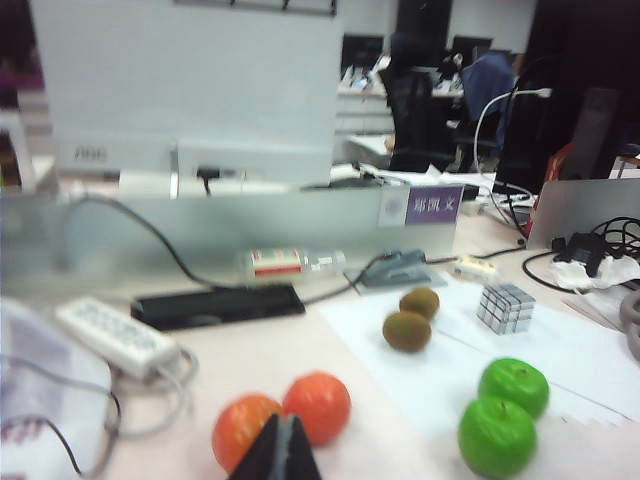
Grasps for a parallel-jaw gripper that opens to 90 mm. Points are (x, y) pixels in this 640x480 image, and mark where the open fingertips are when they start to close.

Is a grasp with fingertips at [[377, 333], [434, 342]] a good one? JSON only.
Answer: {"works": true}

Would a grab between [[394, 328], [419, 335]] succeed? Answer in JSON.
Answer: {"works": false, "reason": "too_narrow"}

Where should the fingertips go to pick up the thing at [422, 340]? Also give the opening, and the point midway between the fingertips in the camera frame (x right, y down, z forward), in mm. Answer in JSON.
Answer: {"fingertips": [[378, 329], [433, 342]], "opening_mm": 81, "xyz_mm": [114, 139, 669]}

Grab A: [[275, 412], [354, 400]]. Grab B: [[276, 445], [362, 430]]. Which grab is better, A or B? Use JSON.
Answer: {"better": "A", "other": "misses"}

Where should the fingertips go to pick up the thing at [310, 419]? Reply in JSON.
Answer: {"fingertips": [[275, 404], [357, 411]]}

